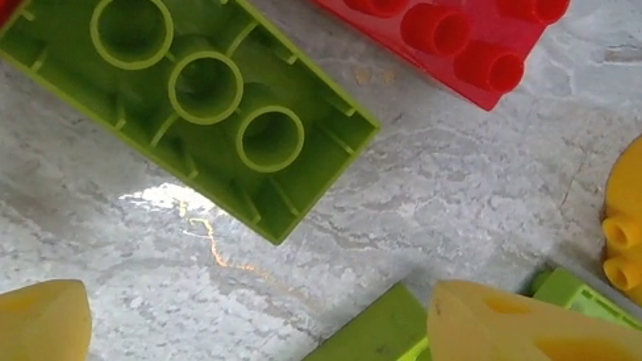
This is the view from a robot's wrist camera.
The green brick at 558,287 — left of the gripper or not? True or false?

false

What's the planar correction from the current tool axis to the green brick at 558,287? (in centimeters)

8.8 cm to the right and 3.9 cm down

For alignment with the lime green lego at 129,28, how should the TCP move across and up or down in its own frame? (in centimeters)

2.3 cm to the left and 4.6 cm up

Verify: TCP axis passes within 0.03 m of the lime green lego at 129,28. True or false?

false

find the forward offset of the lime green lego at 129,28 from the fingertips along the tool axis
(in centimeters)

around 2.0 cm

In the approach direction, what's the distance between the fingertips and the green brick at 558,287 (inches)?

around 1.8 in

